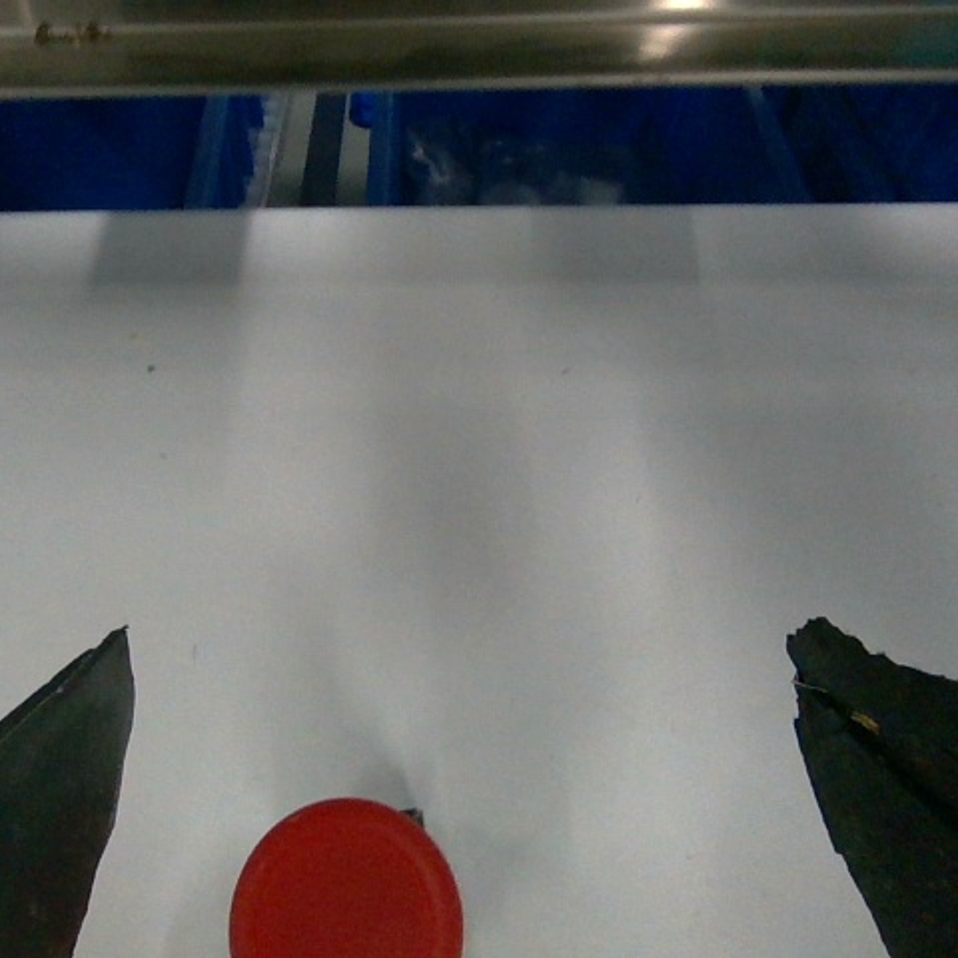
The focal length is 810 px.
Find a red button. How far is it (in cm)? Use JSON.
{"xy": [346, 881], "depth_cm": 12.5}
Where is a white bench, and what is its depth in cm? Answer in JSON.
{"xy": [388, 438], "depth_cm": 25.1}
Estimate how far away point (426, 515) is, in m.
0.238
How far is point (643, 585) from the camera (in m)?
0.226
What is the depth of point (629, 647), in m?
0.218
